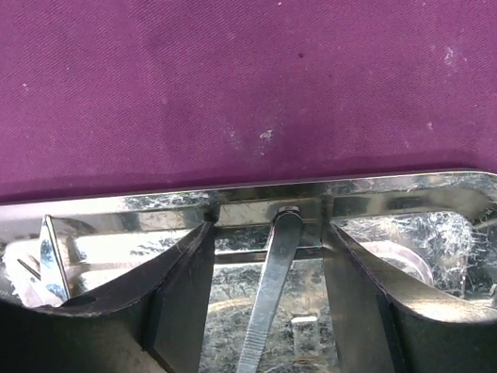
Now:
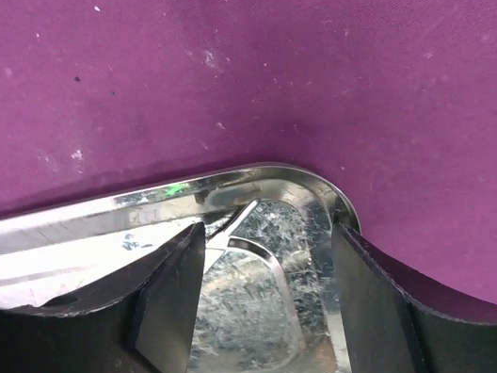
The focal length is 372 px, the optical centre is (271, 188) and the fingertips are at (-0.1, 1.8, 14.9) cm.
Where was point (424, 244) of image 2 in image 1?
out of view
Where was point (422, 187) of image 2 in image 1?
out of view
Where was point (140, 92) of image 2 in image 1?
[361, 79]
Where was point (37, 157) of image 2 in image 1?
[221, 131]
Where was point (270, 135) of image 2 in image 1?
[475, 142]
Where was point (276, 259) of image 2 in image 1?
[431, 274]
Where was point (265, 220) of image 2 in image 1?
[435, 231]
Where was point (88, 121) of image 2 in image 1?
[295, 100]
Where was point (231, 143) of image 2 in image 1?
[432, 145]
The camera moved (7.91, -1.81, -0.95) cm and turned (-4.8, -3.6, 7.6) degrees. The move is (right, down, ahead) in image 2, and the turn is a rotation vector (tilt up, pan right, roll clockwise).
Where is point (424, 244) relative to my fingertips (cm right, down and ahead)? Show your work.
In image 1: out of view, so can't triangulate
Depth ≈ 15.8 cm
Right of the camera = (x - centre x) × depth / focal length = (424 - 271) × 15.8 / 372 = 6.5 cm
Down from the camera = (y - centre y) × depth / focal length = (244 - 188) × 15.8 / 372 = 2.4 cm
From the fingertips = (right, down, depth) - fingertips = (6.5, 2.4, 15.8) - (-0.1, 1.8, 14.9) = (6.6, 0.6, 0.9) cm
Would closing now pinch that exact spot? no
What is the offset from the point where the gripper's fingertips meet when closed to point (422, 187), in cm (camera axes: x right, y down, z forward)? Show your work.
In image 1: out of view, so can't triangulate
Depth ≈ 14.5 cm
Right of the camera = (x - centre x) × depth / focal length = (422 - 271) × 14.5 / 372 = 5.9 cm
Down from the camera = (y - centre y) × depth / focal length = (187 - 188) × 14.5 / 372 = 0.0 cm
From the fingertips = (right, down, depth) - fingertips = (5.9, 0.0, 14.5) - (-0.1, 1.8, 14.9) = (6.0, -1.8, -0.4) cm
Would closing now pinch that exact spot? no
